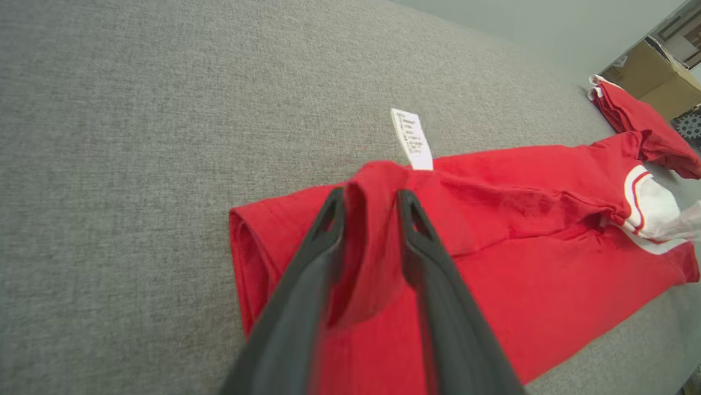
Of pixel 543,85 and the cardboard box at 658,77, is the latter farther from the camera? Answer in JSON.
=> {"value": true}
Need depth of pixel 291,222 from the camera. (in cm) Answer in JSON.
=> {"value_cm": 12.9}
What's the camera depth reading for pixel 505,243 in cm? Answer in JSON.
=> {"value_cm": 19.7}
